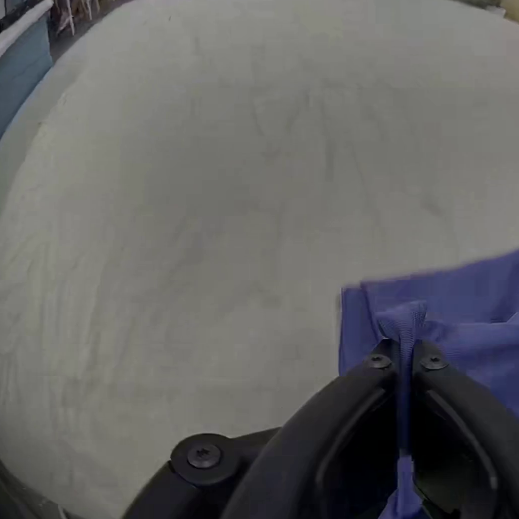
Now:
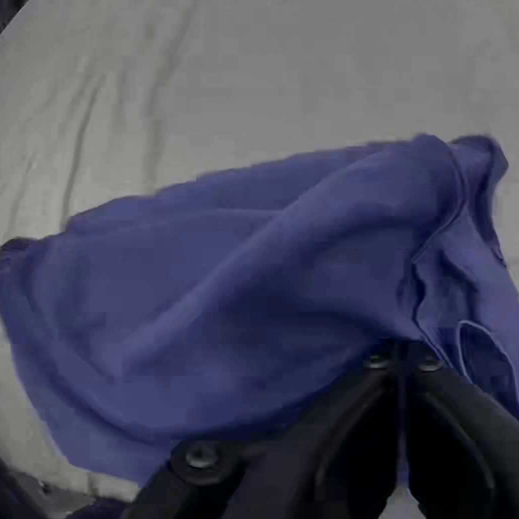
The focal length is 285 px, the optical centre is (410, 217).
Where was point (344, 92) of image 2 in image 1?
out of view
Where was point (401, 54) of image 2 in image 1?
out of view
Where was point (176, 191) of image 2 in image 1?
[500, 257]
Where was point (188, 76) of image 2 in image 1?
[456, 180]
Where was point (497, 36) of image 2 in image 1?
out of view
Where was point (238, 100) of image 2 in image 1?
[498, 205]
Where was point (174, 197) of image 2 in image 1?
[503, 260]
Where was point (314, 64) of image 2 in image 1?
out of view
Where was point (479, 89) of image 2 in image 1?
out of view
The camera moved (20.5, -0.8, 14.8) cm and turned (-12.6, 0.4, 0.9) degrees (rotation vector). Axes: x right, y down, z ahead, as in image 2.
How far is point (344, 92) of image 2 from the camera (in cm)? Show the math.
Match in image 1: out of view, so can't triangulate
Estimated depth: about 17.5 cm
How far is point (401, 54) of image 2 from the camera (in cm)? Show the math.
Match in image 1: out of view, so can't triangulate
Estimated depth: about 20.3 cm
